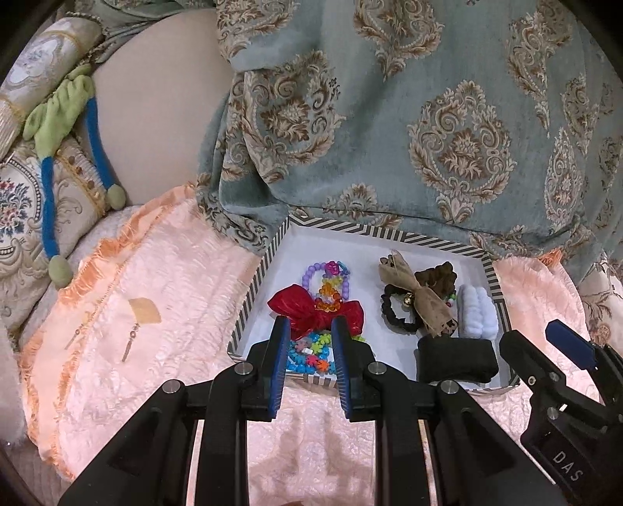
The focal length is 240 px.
The depth of point <129, 401> is 0.18 metres.
In the real scene, the red bow at <312, 315> and point <426, 87> are separated by 0.39 metres, point to point.
Of the teal patterned fabric at <428, 136> and the red bow at <312, 315>, the camera is farther from the teal patterned fabric.
The range from the camera to the striped box at <249, 296> is 0.26 metres.
Looking through the camera, the beige bow at <421, 300> is about 0.26 metres away.
The distance from the camera to the black cushion at <456, 358> is 0.20 metres.
